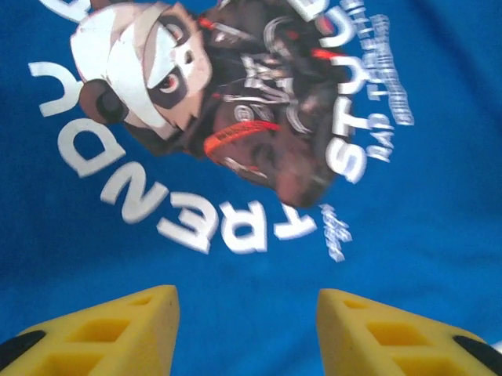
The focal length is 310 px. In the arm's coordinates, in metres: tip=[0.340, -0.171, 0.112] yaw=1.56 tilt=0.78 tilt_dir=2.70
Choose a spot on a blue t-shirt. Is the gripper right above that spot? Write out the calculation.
Blue t-shirt: pixel (438, 195)
Where the gripper would land: (190, 286)
Error right in the picture: about 0.194 m
Error up in the picture: about 0.066 m
Picture right, in the arm's axes = (cos(yaw), sin(yaw)) = (cos(1.56), sin(1.56)) = (0.011, 1.000)
Picture up, in the arm's axes = (-sin(yaw), cos(yaw)) = (-1.000, 0.011)
Move = error right * picture right + error up * picture up = 0.194 * (0.011, 1.000) + 0.066 * (-1.000, 0.011) = (-0.064, 0.195) m
Goal = tip + move = (0.340, -0.171) + (-0.064, 0.195) = (0.276, 0.024) m
Length of the move = sqrt((-0.064)^2 + 0.195^2) = 0.205 m
Lined up (within 0.02 m)? 0.205 >= 0.02, so no
